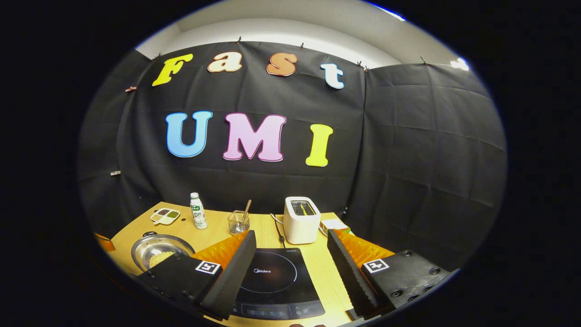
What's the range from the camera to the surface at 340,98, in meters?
Depth: 0.984 m.

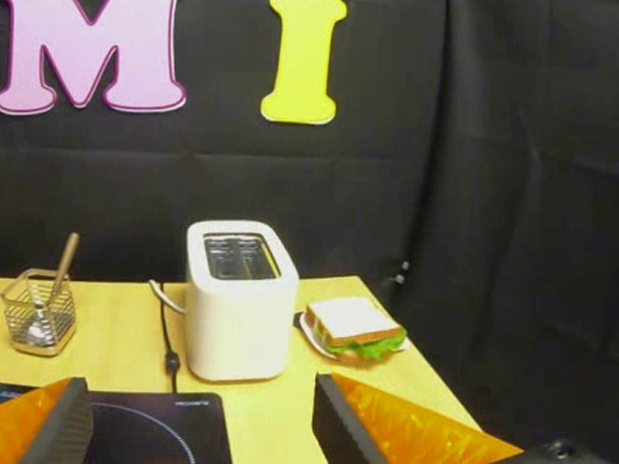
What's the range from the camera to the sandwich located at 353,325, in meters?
Depth: 0.643 m.

